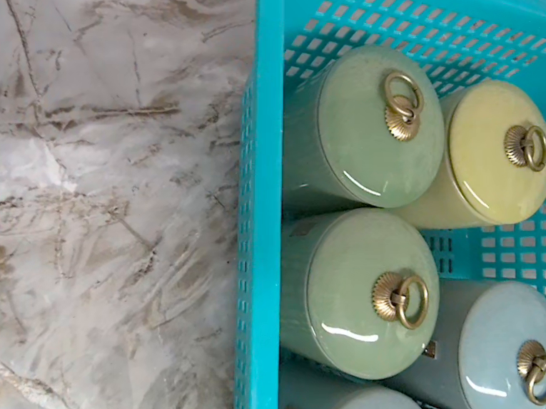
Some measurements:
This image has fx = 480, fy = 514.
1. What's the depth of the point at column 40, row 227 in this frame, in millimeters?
254 mm or so.
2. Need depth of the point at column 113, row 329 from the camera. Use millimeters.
Approximately 267 mm.
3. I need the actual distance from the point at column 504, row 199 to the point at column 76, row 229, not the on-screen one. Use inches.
Best guess: 9.5 in.
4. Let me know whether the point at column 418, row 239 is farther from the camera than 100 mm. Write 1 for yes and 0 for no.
1
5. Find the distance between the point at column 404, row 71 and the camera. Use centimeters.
Estimated at 25.4 cm.
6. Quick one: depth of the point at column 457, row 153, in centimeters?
About 27.3 cm.
